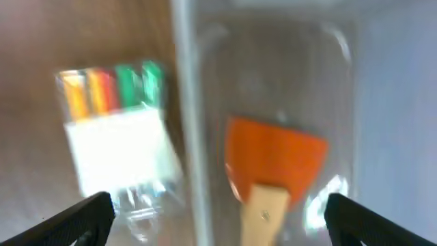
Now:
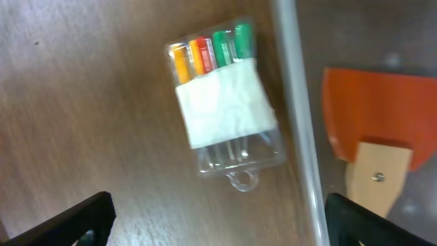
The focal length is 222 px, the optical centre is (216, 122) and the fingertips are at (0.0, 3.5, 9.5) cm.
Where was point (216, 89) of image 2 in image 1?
[116, 134]
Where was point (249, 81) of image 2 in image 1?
[154, 130]
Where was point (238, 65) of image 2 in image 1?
[145, 112]
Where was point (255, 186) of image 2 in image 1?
[155, 234]
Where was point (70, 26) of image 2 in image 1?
out of view
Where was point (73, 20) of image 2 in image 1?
out of view
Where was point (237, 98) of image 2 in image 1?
[141, 147]
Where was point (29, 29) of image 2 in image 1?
out of view
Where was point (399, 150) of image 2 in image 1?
[281, 192]
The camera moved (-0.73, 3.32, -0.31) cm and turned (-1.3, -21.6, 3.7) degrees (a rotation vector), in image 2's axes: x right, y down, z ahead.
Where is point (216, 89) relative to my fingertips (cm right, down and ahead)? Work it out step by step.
Match in image 1: (116, 134)
Lens distortion: small
With the camera's turn undone = (116, 134) rotated by (1.3, 21.6, -3.7) degrees = (206, 131)
Disparity in y = 131 - 89 = 42 px
Pixels from centre = 131 - 122 = 9 px
Depth = (focal length * move down - pixels from centre * move ahead) / disparity = (222 * 3.32 - 9 * (-0.31)) / 42 = (737.04 - (-2.79)) / 42 = 739.83 / 42 = 17.6 cm
Right of the camera = (x - centre x) * depth / focal length = (216 - 216) * 17.6 / 222 = 0.0 cm
Down from the camera = (y - centre y) * depth / focal length = (89 - 122) * 17.6 / 222 = -2.6 cm
Offset = (right, down, depth) - fingertips = (0.0, -2.6, 17.6) - (0.0, 3.5, 9.5) = (0.0, -6.1, 8.1) cm
Between the fingers? no
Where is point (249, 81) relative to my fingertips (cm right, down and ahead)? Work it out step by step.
Match in image 1: (154, 130)
Lens distortion: small
With the camera's turn undone = (154, 130) rotated by (1.3, 21.6, -3.7) degrees = (240, 126)
Disparity in y = 126 - 81 = 45 px
Pixels from centre = 126 - 122 = 4 px
Depth = (focal length * move down - pixels from centre * move ahead) / disparity = (222 * 3.32 - 4 * (-0.31)) / 45 = (737.04 - (-1.24)) / 45 = 738.28 / 45 = 16.4 cm
Right of the camera = (x - centre x) * depth / focal length = (249 - 216) * 16.4 / 222 = 2.4 cm
Down from the camera = (y - centre y) * depth / focal length = (81 - 122) * 16.4 / 222 = -3.0 cm
Offset = (right, down, depth) - fingertips = (2.4, -3.0, 16.4) - (0.0, 3.5, 9.5) = (2.4, -6.5, 6.9) cm
Between the fingers? no
